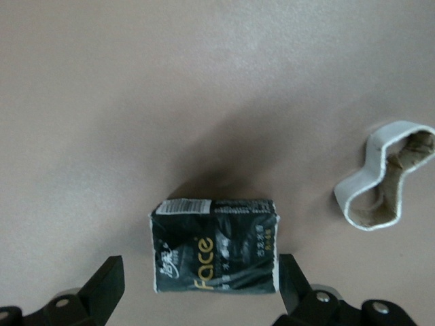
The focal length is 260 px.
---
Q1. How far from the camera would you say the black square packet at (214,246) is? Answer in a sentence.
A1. The black square packet at (214,246) sits about 148 mm away.

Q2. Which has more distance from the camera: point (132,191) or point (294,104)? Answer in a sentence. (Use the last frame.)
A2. Point (132,191) is the more distant one.

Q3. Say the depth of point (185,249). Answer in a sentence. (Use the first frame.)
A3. It's about 149 mm away.

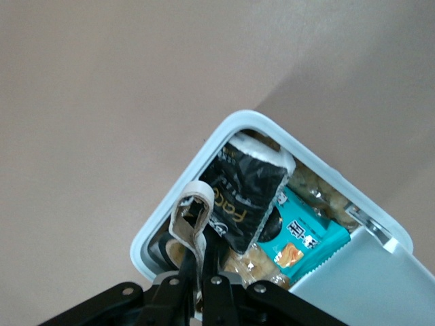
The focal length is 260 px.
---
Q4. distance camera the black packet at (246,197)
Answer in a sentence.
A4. I'd estimate 172 mm.

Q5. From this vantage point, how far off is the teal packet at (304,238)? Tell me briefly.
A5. Looks like 190 mm.

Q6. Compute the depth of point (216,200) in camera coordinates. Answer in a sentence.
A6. Point (216,200) sits about 181 mm away.

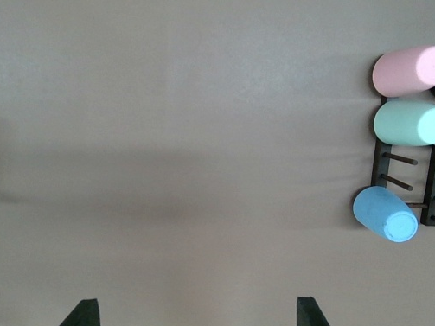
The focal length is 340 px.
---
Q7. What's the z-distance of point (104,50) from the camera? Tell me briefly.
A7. About 593 mm from the camera.

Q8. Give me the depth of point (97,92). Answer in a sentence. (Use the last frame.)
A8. It's roughly 605 mm from the lens.

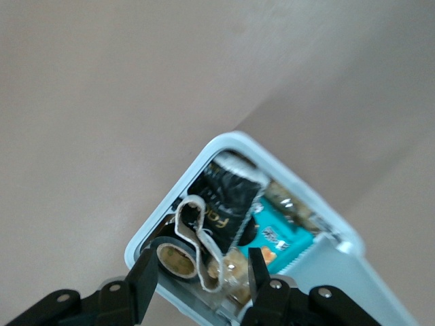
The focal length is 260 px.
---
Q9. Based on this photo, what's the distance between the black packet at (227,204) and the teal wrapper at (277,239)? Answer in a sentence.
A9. That's roughly 61 mm.

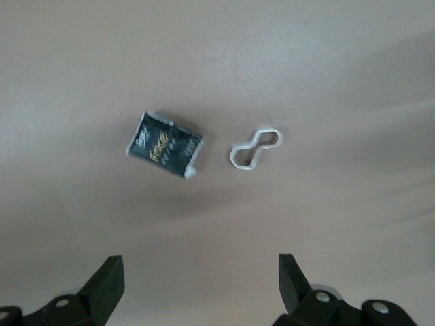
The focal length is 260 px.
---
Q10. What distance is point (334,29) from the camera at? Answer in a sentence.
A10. I'd say 295 mm.

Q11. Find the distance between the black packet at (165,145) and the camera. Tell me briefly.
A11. 313 mm, roughly.

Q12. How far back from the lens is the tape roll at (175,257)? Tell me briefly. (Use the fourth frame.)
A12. Maybe 230 mm.

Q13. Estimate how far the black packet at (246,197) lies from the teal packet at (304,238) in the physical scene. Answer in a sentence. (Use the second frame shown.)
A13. My estimate is 58 mm.

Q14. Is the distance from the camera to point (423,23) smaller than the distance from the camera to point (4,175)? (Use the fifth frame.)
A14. yes

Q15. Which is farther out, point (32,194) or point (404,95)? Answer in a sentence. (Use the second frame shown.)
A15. Point (32,194) sits farther back.

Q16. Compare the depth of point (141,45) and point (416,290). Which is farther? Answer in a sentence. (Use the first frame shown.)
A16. My answer is point (416,290).

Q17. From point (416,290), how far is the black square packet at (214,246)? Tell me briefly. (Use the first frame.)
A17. Somewhere around 148 mm.

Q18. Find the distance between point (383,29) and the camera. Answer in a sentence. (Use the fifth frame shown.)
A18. The camera is 293 mm from point (383,29).

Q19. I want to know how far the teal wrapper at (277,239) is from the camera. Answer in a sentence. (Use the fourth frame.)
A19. That's 227 mm.

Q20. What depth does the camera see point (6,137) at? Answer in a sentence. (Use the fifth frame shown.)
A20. It's about 339 mm away.

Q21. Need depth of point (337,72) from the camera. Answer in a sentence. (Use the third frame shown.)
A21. I'd say 592 mm.

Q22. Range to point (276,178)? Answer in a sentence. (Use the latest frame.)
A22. It's 345 mm away.

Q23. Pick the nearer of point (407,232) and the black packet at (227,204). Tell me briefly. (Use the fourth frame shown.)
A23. Should be the black packet at (227,204).

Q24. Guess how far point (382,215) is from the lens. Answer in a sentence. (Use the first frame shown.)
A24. It's about 156 mm away.

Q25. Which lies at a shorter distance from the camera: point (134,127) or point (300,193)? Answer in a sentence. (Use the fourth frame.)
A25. Point (300,193) is closer to the camera.

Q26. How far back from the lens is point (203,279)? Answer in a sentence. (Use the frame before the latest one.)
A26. I'd say 218 mm.

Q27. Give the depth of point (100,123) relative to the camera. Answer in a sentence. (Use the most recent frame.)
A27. It's 333 mm away.

